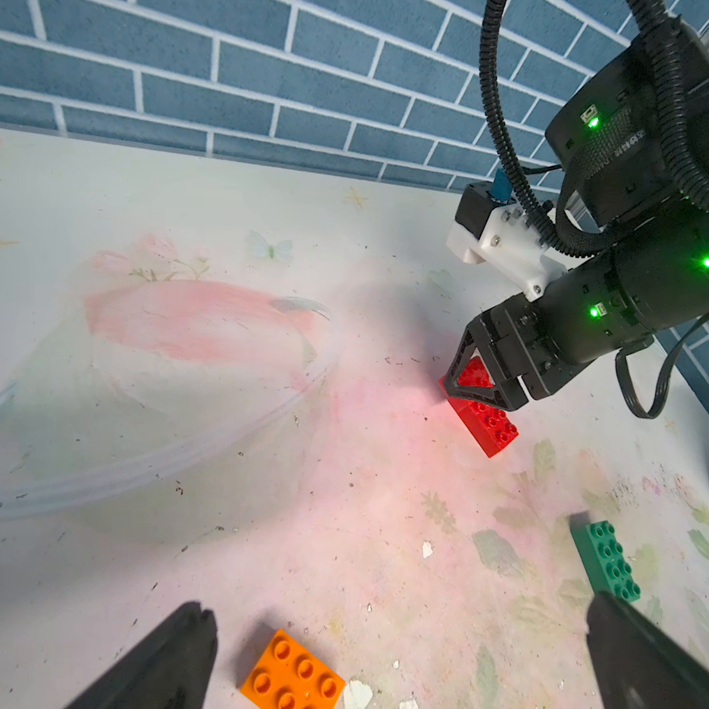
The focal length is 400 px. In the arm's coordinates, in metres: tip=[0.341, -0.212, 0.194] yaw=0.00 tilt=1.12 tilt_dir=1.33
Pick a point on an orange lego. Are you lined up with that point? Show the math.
Orange lego: at (289, 680)
Where the gripper would land, going straight down: (270, 641)
Gap right in the image ≈ 0.013 m
Gap up in the image ≈ -0.017 m
Image right, in the arm's axes = (cos(yaw), sin(yaw)) = (cos(0.00), sin(0.00)) = (1.000, 0.000)
Image up, in the arm's axes = (-sin(yaw), cos(yaw)) = (0.000, 1.000)
Move = gap right × image right + gap up × image up = 0.013 × (1.000, 0.000) + (-0.017) × (0.000, 1.000) = (0.013, -0.017) m
Target = tip + move = (0.341, -0.212) + (0.013, -0.017) = (0.354, -0.229) m
Length of the move = √(0.013² + (-0.017)²) = 0.021 m
Lined up (within 0.02 m)? 0.021 ≥ 0.02, so no
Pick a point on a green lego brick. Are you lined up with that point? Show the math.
Green lego brick: at (599, 550)
Where the gripper would land, going straight down: (270, 641)
Gap right in the image ≈ 0.267 m
Gap up in the image ≈ 0.066 m
Image right, in the arm's axes = (cos(yaw), sin(yaw)) = (cos(0.00), sin(0.00)) = (1.000, 0.000)
Image up, in the arm's axes = (-sin(yaw), cos(yaw)) = (0.000, 1.000)
Move = gap right × image right + gap up × image up = 0.267 × (1.000, 0.000) + 0.066 × (0.000, 1.000) = (0.267, 0.066) m
Target = tip + move = (0.341, -0.212) + (0.267, 0.066) = (0.608, -0.146) m
Length of the move = √(0.267² + 0.066²) = 0.275 m
Lined up (within 0.02 m)? 0.275 ≥ 0.02, so no
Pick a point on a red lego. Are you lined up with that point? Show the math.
Red lego: at (493, 432)
Where the gripper would land, going straight down: (270, 641)
Gap right in the image ≈ 0.168 m
Gap up in the image ≈ 0.151 m
Image right, in the arm's axes = (cos(yaw), sin(yaw)) = (cos(0.00), sin(0.00)) = (1.000, 0.000)
Image up, in the arm's axes = (-sin(yaw), cos(yaw)) = (0.000, 1.000)
Move = gap right × image right + gap up × image up = 0.168 × (1.000, 0.000) + 0.151 × (0.000, 1.000) = (0.168, 0.151) m
Target = tip + move = (0.341, -0.212) + (0.168, 0.151) = (0.509, -0.061) m
Length of the move = √(0.168² + 0.151²) = 0.226 m
Lined up (within 0.02 m)? 0.226 ≥ 0.02, so no
